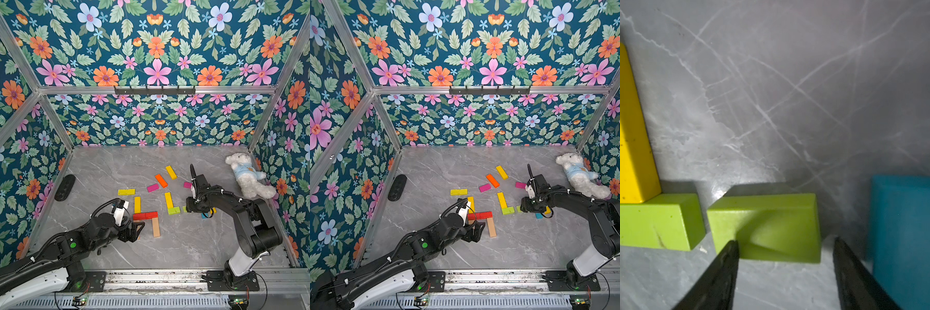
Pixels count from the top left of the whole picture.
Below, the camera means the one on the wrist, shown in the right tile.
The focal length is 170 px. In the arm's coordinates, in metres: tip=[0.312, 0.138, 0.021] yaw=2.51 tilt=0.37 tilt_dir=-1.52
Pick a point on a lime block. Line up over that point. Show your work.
Lime block: pixel (653, 222)
Spot straight below the gripper: (778, 251)
Error right in the picture ≈ -0.082 m
Error up in the picture ≈ 0.005 m
Picture right, in the arm's axes = (cos(yaw), sin(yaw)) = (cos(2.51), sin(2.51)) = (-0.807, 0.590)
Picture up, in the arm's axes = (-sin(yaw), cos(yaw)) = (-0.590, -0.807)
Move = error right · picture right + error up · picture up = -0.082 · (-0.807, 0.590) + 0.005 · (-0.590, -0.807) = (0.063, -0.052) m
New position = tip + move = (0.312, 0.138) + (0.063, -0.052) = (0.375, 0.086) m
Length of the move = √(0.063² + (-0.052)²) = 0.082 m
Lined up before the move (within 0.02 m)? 0.082 ≥ 0.02, so no
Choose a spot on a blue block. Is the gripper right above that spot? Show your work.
Blue block: pixel (911, 228)
Spot straight below the gripper: (778, 251)
Error right in the picture ≈ 0.059 m
Error up in the picture ≈ 0.025 m
Picture right, in the arm's axes = (cos(yaw), sin(yaw)) = (cos(2.51), sin(2.51)) = (-0.807, 0.590)
Picture up, in the arm's axes = (-sin(yaw), cos(yaw)) = (-0.590, -0.807)
Move = error right · picture right + error up · picture up = 0.059 · (-0.807, 0.590) + 0.025 · (-0.590, -0.807) = (-0.062, 0.015) m
New position = tip + move = (0.312, 0.138) + (-0.062, 0.015) = (0.250, 0.153) m
Length of the move = √((-0.062)² + 0.015²) = 0.064 m
Lined up (within 0.02 m)? 0.064 ≥ 0.02, so no
